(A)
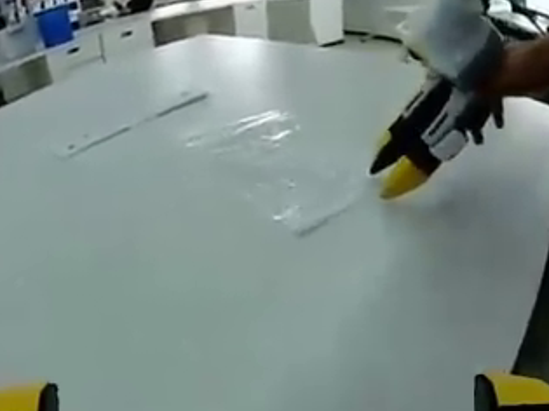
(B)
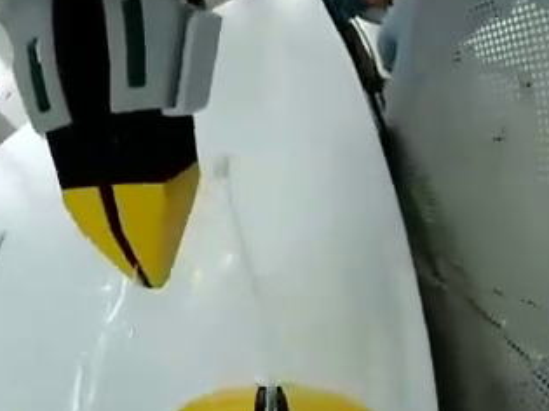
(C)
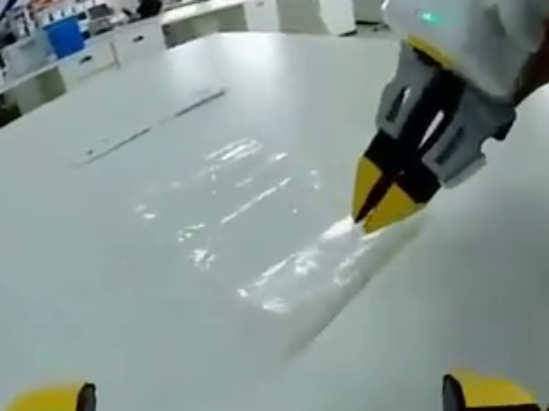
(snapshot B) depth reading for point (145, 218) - 116 mm
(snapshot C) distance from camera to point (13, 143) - 666 mm
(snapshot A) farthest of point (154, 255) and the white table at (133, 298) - Point (154, 255)
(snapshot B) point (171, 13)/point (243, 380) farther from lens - Point (243, 380)
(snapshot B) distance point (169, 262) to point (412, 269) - 136 mm
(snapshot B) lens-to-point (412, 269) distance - 198 mm
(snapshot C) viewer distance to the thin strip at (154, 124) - 554 mm
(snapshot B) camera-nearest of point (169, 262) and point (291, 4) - Point (169, 262)
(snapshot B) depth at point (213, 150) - 348 mm
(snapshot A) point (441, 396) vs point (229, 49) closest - Point (441, 396)
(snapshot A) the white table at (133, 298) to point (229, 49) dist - 892 mm
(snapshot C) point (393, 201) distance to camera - 225 mm
